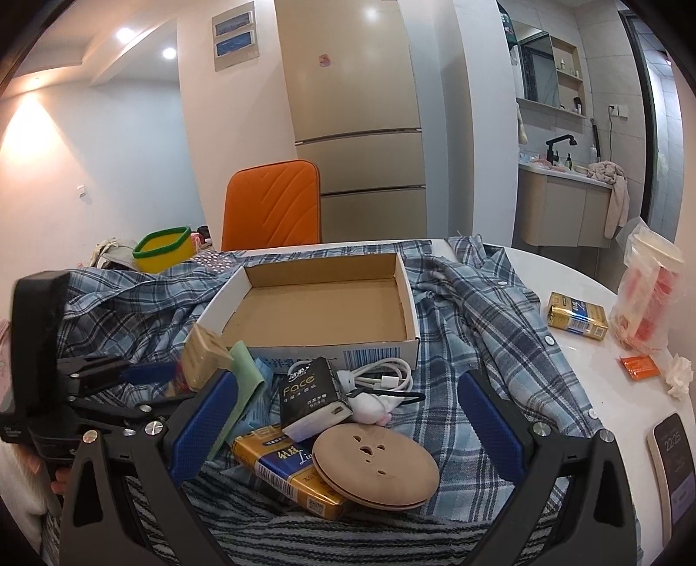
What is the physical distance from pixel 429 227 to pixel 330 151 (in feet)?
3.012

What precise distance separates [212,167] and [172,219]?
5.377ft

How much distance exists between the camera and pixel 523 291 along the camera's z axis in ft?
0.922

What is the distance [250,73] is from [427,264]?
1.682 metres

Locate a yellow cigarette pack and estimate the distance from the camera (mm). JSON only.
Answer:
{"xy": [287, 473], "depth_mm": 129}

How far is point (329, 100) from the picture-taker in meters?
0.860

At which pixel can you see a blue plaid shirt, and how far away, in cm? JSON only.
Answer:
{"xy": [487, 314], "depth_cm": 24.8}

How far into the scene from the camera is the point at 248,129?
4.462ft

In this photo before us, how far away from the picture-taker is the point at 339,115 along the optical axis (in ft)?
2.929

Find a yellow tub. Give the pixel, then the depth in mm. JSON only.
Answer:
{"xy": [163, 250], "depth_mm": 437}

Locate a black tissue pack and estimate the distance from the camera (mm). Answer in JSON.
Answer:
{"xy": [311, 396], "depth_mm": 176}

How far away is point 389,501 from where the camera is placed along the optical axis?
104 mm

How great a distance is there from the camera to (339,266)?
385mm

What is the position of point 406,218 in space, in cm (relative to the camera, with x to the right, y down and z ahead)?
(25.5, -32.3, 110.6)

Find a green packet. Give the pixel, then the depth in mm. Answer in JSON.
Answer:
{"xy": [242, 375], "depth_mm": 185}

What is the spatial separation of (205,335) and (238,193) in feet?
1.943

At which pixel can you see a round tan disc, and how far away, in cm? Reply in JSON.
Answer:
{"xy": [374, 466], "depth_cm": 12.8}

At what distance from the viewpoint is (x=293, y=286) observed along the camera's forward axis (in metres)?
0.399

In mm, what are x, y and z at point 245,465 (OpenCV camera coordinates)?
(-68, 114, 141)

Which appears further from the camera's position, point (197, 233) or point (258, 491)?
point (197, 233)

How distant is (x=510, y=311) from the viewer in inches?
9.48

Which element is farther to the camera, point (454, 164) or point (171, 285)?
point (454, 164)

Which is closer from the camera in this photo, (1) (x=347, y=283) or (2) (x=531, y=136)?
(1) (x=347, y=283)
